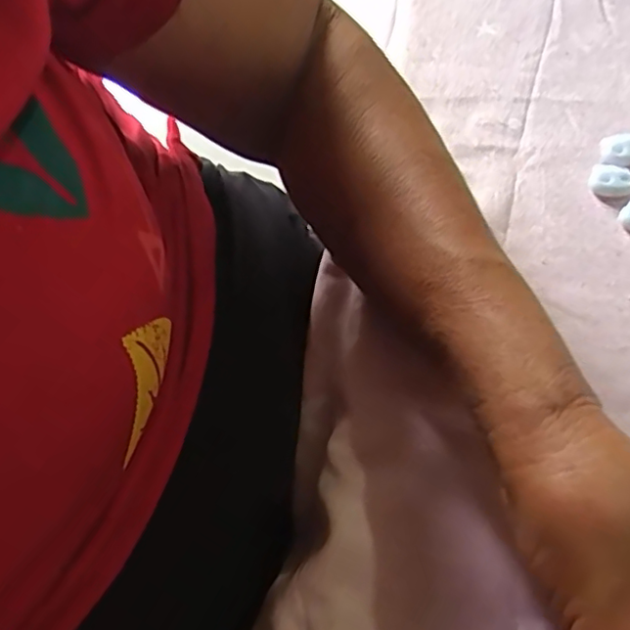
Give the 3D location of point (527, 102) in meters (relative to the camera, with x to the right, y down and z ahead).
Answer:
(0.116, -0.114, 0.344)

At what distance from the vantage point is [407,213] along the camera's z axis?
0.769 ft

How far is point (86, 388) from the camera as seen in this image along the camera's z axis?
6.38 inches

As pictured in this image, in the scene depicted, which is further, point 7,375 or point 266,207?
point 266,207

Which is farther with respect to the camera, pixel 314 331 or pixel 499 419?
pixel 314 331

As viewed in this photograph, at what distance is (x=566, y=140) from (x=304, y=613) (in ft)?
0.89

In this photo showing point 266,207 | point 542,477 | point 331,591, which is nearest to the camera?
point 542,477

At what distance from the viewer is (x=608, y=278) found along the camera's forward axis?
0.29 metres

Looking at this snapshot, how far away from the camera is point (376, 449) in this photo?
10.05 inches

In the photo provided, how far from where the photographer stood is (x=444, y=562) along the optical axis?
223mm

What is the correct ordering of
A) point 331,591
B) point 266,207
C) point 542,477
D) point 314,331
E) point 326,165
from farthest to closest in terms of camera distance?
point 266,207 → point 314,331 → point 326,165 → point 331,591 → point 542,477

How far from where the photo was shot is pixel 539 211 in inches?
12.15

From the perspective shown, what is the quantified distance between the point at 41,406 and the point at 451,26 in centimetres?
33.2

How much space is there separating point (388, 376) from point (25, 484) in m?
0.16

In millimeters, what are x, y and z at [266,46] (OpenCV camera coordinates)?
(-19, -104, 247)

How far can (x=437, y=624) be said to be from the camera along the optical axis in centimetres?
21.3

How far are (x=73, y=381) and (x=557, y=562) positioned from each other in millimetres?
143

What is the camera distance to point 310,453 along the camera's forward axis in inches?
11.23

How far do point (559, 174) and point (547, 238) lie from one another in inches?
1.60

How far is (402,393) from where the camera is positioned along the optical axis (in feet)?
0.85

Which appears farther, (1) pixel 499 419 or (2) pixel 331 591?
(2) pixel 331 591

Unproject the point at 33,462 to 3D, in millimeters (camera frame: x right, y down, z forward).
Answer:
(-77, 40, 156)

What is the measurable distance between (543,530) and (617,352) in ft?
0.44
